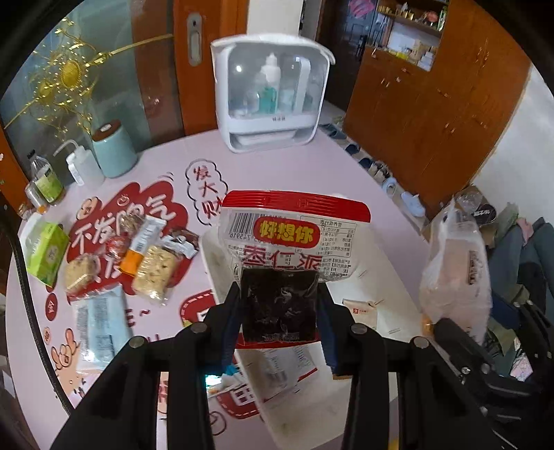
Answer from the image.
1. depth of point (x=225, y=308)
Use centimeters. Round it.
9cm
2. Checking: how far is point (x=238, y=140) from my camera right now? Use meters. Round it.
0.48m
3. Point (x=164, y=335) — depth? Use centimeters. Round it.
27cm
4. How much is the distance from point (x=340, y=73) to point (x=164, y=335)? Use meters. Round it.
3.14m
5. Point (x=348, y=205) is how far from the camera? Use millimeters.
101mm
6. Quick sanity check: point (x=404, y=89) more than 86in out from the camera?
no
